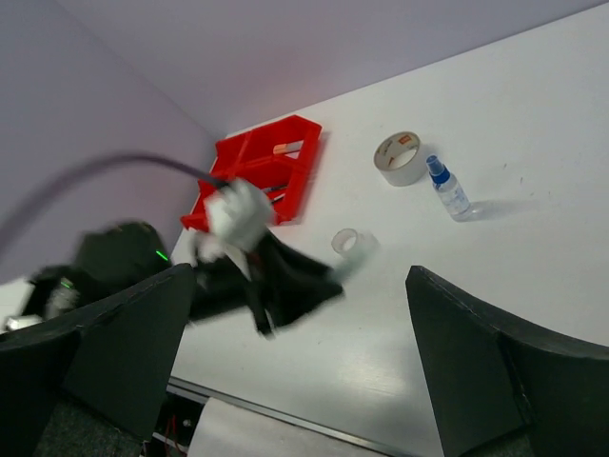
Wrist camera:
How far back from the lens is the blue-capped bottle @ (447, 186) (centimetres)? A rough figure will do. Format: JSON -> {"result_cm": 49}
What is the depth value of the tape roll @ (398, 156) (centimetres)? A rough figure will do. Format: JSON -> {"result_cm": 68}
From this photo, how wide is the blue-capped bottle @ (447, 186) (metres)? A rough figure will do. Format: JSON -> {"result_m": 0.03}
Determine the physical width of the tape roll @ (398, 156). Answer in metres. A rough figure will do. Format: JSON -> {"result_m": 0.08}
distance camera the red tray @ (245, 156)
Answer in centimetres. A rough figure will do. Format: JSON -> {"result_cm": 88}
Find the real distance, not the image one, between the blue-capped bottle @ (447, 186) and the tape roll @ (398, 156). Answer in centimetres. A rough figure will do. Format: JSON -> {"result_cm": 21}
